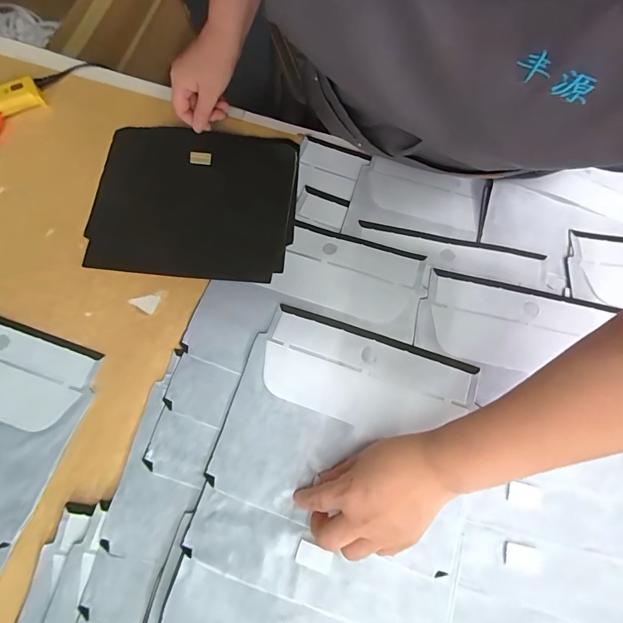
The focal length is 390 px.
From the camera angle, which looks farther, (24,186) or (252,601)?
(24,186)

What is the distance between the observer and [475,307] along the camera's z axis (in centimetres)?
44.6

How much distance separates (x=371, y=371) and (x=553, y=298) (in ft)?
0.769

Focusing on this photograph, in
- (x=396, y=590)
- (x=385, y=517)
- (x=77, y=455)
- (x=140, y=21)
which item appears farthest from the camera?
(x=140, y=21)

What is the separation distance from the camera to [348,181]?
20.09 inches

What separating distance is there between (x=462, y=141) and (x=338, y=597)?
16.21 inches

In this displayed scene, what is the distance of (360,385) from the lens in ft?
1.415

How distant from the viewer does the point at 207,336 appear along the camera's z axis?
0.472 metres

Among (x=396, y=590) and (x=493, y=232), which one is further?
(x=493, y=232)

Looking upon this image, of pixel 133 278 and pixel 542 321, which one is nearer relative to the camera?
pixel 542 321

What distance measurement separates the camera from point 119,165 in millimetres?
520

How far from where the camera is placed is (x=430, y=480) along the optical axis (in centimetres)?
32.8

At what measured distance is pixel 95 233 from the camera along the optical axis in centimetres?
50.5

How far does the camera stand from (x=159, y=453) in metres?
0.451

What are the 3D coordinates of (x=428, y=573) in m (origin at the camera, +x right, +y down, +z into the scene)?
(0.112, 0.239, 0.399)

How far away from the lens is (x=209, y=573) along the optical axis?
409mm

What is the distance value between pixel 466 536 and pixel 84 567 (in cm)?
37.0

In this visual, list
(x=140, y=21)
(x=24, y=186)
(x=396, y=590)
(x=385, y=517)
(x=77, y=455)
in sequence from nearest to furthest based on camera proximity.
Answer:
(x=385, y=517) < (x=396, y=590) < (x=77, y=455) < (x=24, y=186) < (x=140, y=21)

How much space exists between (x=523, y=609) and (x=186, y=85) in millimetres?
650

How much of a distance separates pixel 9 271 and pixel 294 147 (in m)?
0.395

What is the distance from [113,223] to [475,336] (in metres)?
0.466

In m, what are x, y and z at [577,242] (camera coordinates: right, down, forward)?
(0.336, -0.090, 0.467)

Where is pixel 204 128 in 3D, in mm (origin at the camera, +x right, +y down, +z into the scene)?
(-139, -246, 495)
